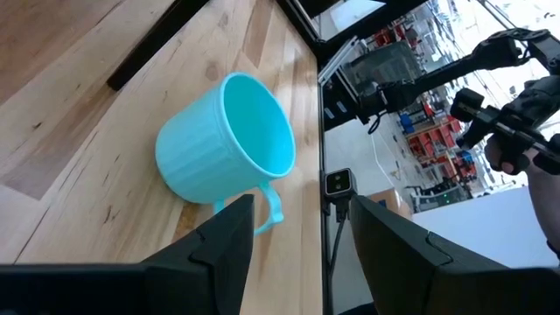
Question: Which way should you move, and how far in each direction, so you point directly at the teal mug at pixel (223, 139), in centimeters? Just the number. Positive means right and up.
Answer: [-4.9, 0.4]

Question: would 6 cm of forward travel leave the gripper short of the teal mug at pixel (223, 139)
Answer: Yes

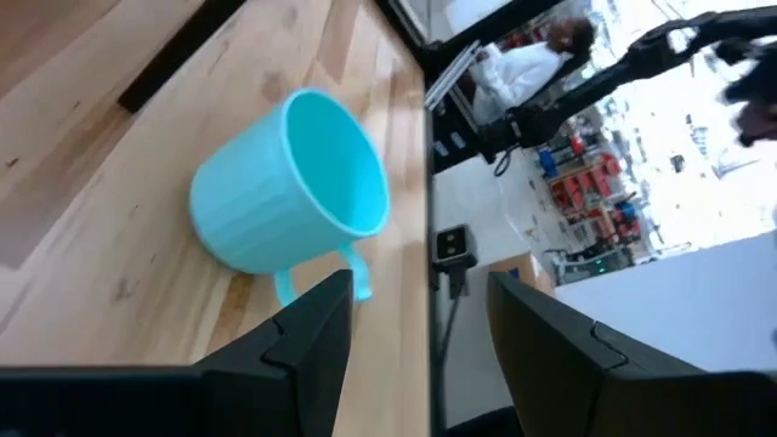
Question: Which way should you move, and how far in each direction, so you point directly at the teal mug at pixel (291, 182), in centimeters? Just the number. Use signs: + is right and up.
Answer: [-5.6, 1.0]

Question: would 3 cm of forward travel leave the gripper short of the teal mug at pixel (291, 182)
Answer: Yes

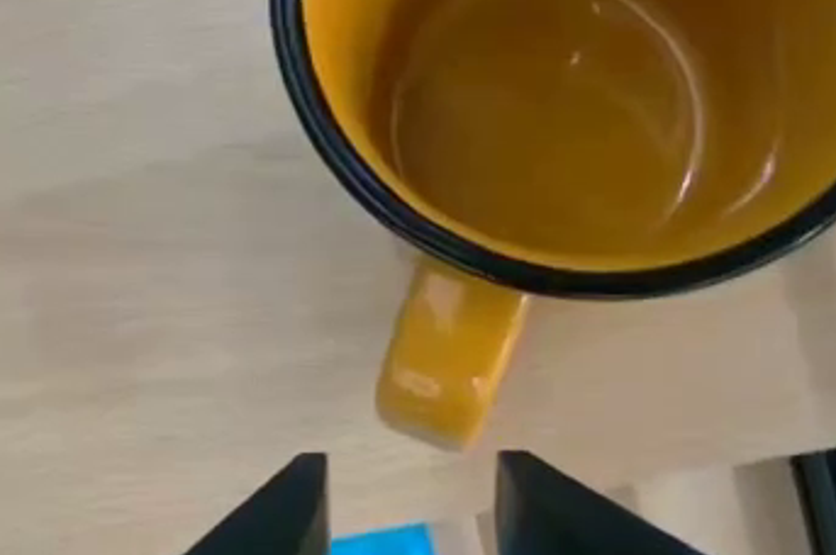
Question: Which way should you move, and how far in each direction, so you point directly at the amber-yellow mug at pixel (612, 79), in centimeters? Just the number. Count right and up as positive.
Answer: [5.9, 4.9]

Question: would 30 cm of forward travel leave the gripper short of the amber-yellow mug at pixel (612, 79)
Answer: No

